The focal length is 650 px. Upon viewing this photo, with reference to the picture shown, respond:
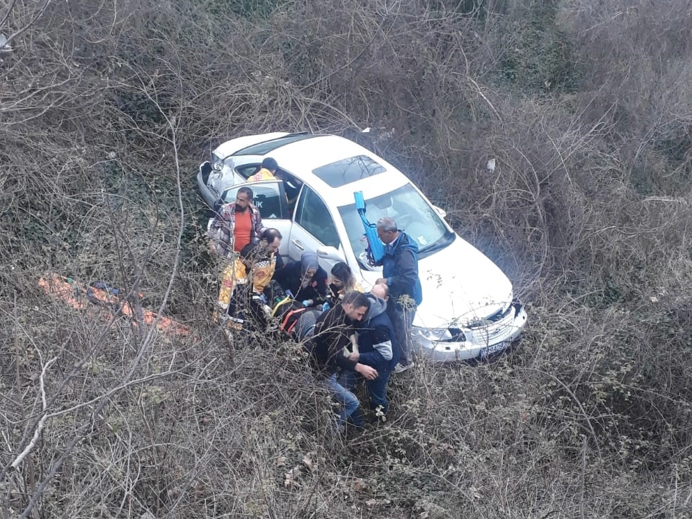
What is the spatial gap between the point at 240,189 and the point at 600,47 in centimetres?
868

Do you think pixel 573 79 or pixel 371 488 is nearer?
pixel 371 488

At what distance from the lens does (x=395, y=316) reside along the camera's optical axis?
18.7 feet

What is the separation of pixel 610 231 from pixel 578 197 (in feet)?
2.01

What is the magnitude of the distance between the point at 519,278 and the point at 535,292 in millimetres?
373

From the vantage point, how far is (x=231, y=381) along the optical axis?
5001 mm

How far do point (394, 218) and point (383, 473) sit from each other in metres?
2.74

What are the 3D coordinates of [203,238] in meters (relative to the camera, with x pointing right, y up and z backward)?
(-1.60, 0.23, -7.33)

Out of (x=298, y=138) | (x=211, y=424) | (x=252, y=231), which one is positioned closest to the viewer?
(x=211, y=424)

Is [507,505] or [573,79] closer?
[507,505]

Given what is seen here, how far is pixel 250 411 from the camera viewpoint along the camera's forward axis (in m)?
4.99

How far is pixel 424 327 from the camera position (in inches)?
230

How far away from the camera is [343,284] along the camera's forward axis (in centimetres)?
540

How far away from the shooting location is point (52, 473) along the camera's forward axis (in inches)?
107

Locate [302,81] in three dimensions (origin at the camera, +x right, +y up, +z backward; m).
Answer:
(-0.71, 2.88, -10.56)

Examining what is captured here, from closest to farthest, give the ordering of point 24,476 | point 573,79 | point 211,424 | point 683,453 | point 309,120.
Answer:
point 24,476
point 211,424
point 683,453
point 309,120
point 573,79

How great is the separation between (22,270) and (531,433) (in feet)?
15.4

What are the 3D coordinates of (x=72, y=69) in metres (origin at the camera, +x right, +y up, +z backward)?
(-3.60, 2.49, -8.59)

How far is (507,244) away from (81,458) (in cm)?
587

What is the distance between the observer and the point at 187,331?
5.39 m

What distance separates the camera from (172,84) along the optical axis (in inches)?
392

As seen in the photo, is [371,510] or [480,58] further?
[480,58]

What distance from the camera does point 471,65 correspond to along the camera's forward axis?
11074mm
